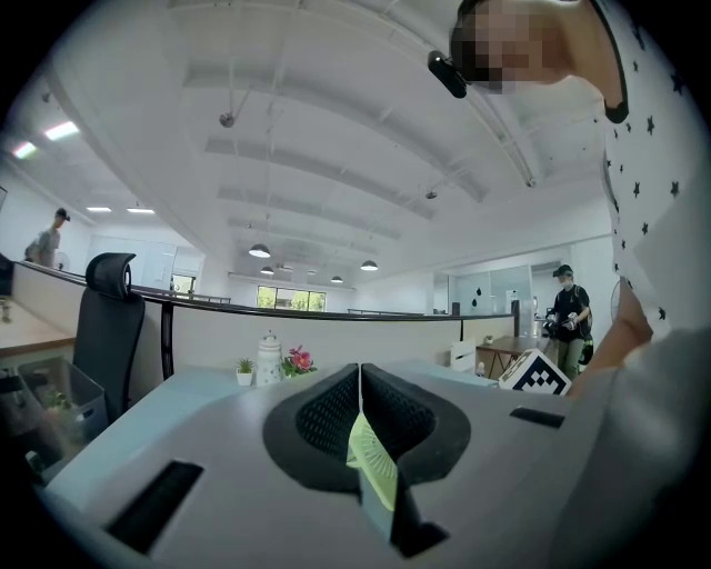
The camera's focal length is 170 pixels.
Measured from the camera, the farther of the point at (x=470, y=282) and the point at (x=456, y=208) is the point at (x=470, y=282).
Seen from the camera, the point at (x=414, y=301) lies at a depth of 4.90 m.
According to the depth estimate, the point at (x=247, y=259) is 5.60 m from the camera.
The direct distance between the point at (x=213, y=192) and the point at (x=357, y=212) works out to 3.69 m.
